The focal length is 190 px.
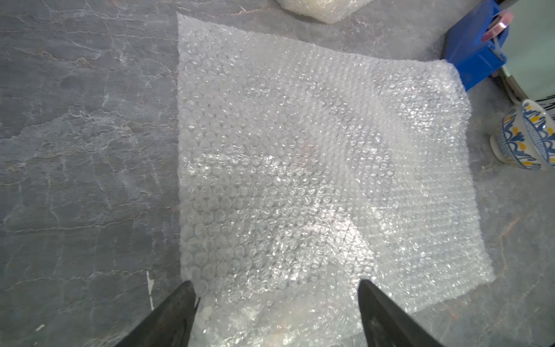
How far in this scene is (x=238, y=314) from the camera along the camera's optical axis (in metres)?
0.157

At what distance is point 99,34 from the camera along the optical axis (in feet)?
0.569

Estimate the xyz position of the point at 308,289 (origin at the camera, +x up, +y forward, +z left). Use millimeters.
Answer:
(-100, 179, -30)

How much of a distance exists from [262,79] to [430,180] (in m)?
0.255

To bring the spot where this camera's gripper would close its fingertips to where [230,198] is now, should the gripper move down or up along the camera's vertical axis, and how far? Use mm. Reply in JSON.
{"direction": "up", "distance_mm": 30}

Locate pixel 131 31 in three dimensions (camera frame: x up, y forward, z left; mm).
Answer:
(128, 184, 136)

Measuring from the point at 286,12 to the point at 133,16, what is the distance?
176 mm

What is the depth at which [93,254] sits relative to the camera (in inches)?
5.41

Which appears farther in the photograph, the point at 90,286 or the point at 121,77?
the point at 121,77

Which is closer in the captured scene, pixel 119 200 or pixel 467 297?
pixel 119 200

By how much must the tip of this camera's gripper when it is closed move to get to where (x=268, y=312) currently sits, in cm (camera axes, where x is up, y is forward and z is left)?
(-5.9, 6.9, 0.6)

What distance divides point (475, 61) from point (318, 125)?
0.306 meters

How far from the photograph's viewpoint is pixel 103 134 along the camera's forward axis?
0.157 meters

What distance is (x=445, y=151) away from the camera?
11.16 inches

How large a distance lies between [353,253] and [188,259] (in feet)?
0.516

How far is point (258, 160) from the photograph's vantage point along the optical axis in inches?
7.51

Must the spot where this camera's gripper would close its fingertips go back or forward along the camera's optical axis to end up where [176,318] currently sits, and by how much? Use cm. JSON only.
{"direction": "back", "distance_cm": 1.9}

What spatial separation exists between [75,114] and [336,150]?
24.0cm

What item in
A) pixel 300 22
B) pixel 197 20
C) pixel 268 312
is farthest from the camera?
pixel 300 22

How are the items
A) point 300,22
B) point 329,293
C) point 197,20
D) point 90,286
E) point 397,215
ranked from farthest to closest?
1. point 300,22
2. point 397,215
3. point 197,20
4. point 329,293
5. point 90,286

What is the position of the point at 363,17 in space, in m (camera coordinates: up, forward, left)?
(0.238, 0.315, -0.142)

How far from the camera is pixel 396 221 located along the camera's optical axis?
229 millimetres

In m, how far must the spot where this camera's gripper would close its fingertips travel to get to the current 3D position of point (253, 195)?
0.095

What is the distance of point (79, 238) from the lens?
0.449 ft

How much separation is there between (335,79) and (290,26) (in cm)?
8.8

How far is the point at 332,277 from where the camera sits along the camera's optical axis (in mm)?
189
